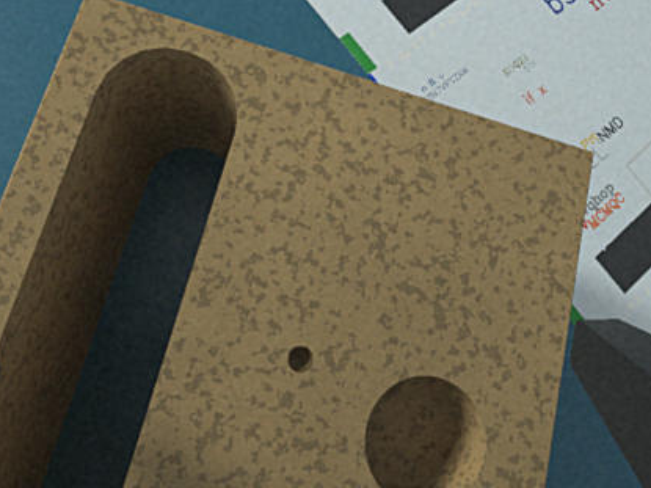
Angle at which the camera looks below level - 78°
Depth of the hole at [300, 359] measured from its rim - 0.005 m
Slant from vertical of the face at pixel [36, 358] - 0°
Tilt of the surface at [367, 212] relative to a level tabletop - 0°
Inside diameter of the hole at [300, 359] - 0.005 m
